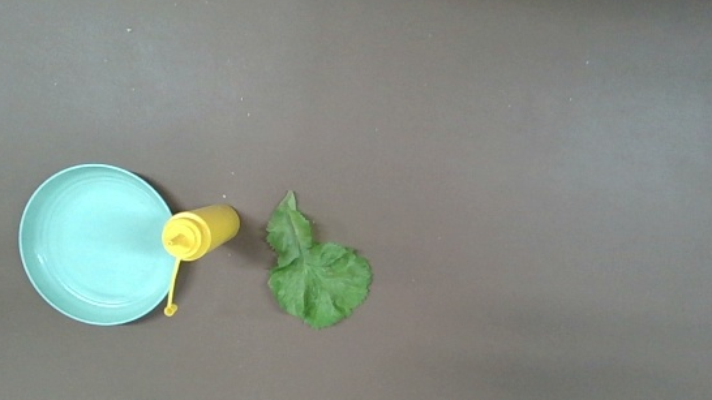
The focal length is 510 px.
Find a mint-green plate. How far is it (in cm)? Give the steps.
Position in the image: (94, 257)
Edges: (91, 164), (99, 324)
Span in the image = √((99 − 91)² + (324 − 164)²) = 160 px
True span ≈ 19.8 cm
Depth = focal length × true span / span in the image = 510 × 19.8 / 160 = 63.1 cm
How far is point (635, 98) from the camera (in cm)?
59.4
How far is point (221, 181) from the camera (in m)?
0.620
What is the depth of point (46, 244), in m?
0.625
